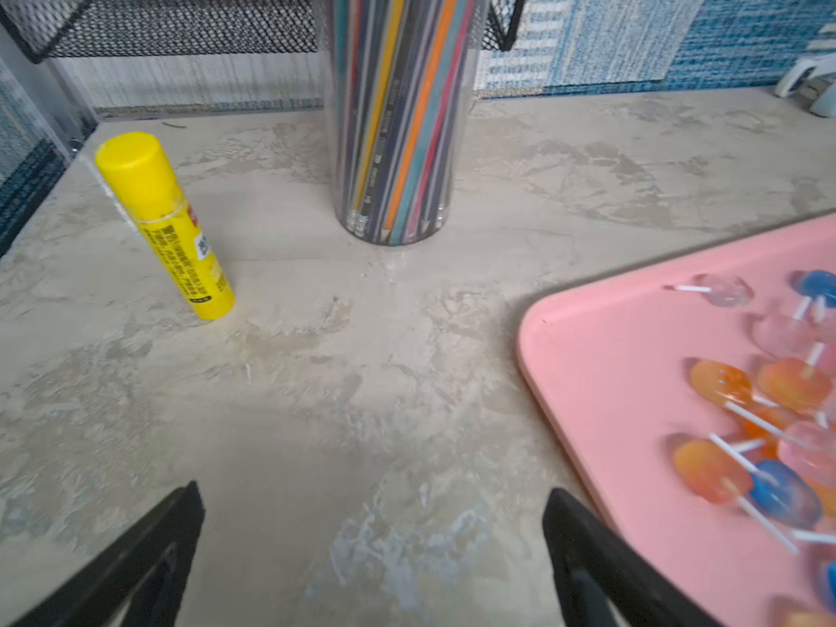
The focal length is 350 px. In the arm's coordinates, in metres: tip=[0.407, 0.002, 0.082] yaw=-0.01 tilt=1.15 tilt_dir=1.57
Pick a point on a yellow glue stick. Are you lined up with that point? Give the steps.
Yellow glue stick: at (167, 224)
Where the gripper would land if it went straight down: (375, 543)
Gap right in the picture: about -0.090 m
Gap up in the picture: about 0.105 m
Picture right, in the arm's axes = (cos(yaw), sin(yaw)) = (cos(-0.01), sin(-0.01)) = (1.000, -0.010)
Picture up, in the arm's axes = (-sin(yaw), cos(yaw)) = (0.010, 1.000)
Move = gap right * picture right + gap up * picture up = -0.090 * (1.000, -0.010) + 0.105 * (0.010, 1.000) = (-0.089, 0.106) m
New position = tip + move = (0.407, 0.002) + (-0.089, 0.106) = (0.318, 0.108) m
Length of the move = sqrt((-0.089)^2 + 0.106^2) = 0.138 m
Lined up (within 0.02 m)? 0.138 >= 0.02, so no
